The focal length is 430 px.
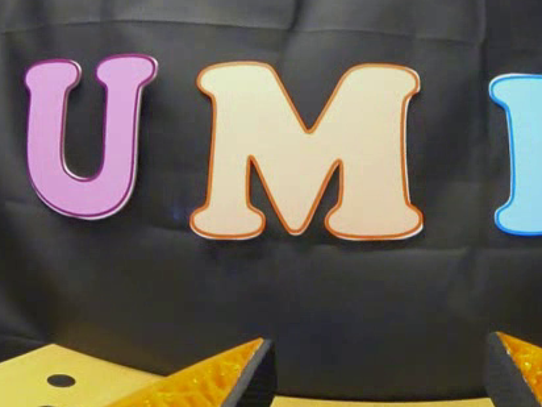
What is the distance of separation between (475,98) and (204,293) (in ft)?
1.890

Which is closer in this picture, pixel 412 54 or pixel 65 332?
pixel 412 54

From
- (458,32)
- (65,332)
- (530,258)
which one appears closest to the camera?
(530,258)

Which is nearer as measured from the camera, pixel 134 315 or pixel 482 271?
pixel 482 271

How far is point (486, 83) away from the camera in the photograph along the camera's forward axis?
2.018 feet

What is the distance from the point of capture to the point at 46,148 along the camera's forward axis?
65.9cm

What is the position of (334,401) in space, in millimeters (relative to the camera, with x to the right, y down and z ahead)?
(84, 385, 644)

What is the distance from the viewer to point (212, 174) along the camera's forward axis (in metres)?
0.644

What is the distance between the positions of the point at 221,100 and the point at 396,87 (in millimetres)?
284

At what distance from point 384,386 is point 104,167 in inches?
23.99

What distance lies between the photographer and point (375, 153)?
622 mm

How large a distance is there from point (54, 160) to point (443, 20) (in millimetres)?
744

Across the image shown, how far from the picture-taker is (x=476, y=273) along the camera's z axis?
1.937 feet

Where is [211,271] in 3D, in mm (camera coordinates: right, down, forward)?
(-98, 123, 660)

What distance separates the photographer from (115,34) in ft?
2.190

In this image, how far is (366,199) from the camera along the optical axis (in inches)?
24.32

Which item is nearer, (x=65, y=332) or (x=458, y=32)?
(x=458, y=32)

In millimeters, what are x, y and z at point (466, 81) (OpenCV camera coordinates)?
(322, -232, 620)

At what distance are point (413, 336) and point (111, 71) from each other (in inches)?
27.43

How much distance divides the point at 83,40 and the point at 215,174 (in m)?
0.386

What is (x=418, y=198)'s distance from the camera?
24.04 inches

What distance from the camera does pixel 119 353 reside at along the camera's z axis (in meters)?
0.722

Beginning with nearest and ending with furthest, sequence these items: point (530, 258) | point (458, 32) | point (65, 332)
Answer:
point (530, 258)
point (458, 32)
point (65, 332)
